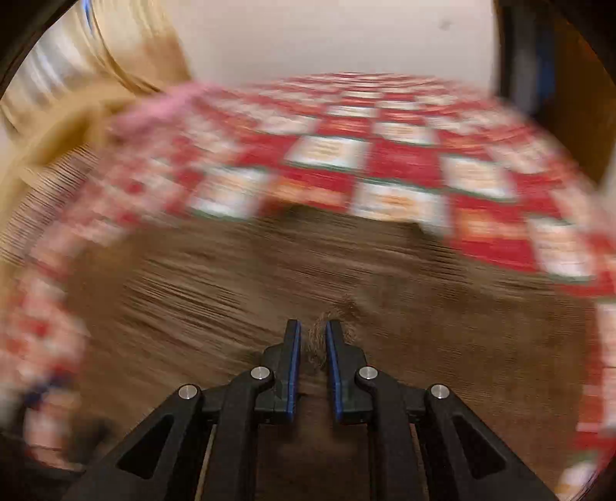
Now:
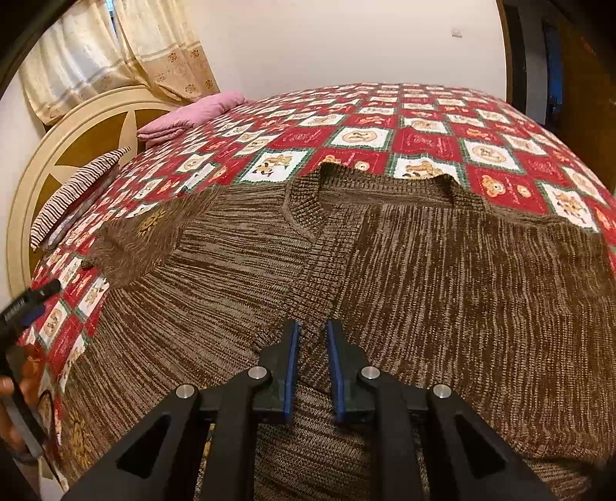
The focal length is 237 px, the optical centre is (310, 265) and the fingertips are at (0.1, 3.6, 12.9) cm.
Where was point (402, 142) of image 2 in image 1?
[373, 159]
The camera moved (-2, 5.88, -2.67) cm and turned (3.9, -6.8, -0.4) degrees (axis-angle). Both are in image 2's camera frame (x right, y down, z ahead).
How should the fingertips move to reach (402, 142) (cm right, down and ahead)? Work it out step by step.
In image 1: (373, 159)
Lens distortion: too large to triangulate
Estimated depth ≈ 25.1 cm
Right of the camera ≈ 11.5 cm
Down from the camera ≈ -15.3 cm
Offset = (right, down, depth) - fingertips = (11.5, -15.3, 25.1) - (0.1, 3.6, 12.9) = (11.4, -18.9, 12.2) cm
Would closing now pinch that exact spot? no
